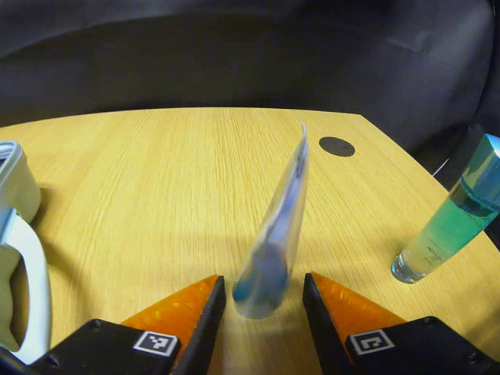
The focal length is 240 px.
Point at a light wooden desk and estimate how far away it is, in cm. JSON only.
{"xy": [152, 181], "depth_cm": 21.3}
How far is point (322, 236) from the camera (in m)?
0.19
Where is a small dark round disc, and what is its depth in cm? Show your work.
Position in the image: (337, 146)
Edges: (318, 141), (354, 151)
Size in the image = sqrt((354 - 318)^2 + (151 - 141)^2) = 37 px
Physical size ≈ 5.4 cm
Depth = focal length * physical size / size in the image = 240 * 5.4 / 37 = 35.0 cm
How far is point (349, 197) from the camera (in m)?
0.23
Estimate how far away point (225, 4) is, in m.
0.26
